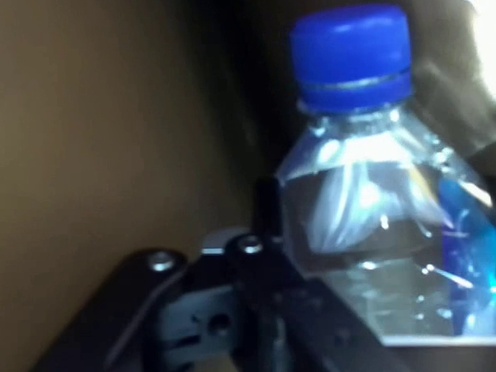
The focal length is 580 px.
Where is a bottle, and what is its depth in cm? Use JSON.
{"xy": [391, 233], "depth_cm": 14.3}
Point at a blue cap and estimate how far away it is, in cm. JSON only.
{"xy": [350, 39], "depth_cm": 13.7}
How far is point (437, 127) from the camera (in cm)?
16.1
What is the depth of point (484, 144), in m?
0.16
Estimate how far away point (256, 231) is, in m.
0.13
